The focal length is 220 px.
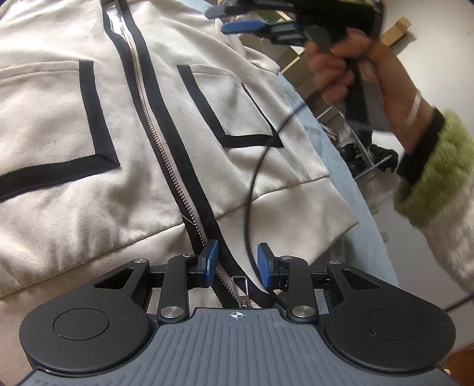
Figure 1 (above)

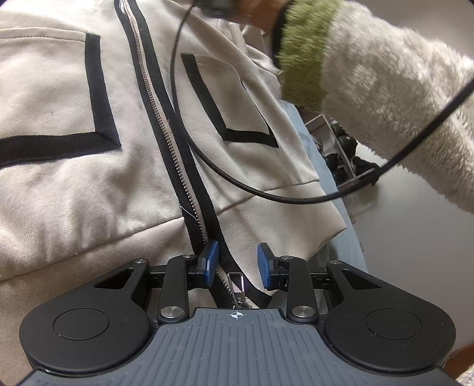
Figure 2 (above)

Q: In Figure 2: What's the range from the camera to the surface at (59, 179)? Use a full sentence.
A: Looking through the camera, the surface at (59, 179) is about 7.9 cm away.
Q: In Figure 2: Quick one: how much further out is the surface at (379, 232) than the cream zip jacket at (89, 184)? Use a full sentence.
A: From the viewpoint, the surface at (379, 232) is farther than the cream zip jacket at (89, 184) by approximately 118.0 cm.
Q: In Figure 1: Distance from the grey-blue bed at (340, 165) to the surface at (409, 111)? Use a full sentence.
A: The surface at (409, 111) and the grey-blue bed at (340, 165) sit about 38.3 cm from each other.
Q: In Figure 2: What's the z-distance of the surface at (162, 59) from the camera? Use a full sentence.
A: The distance from the camera to the surface at (162, 59) is 17.9 cm.
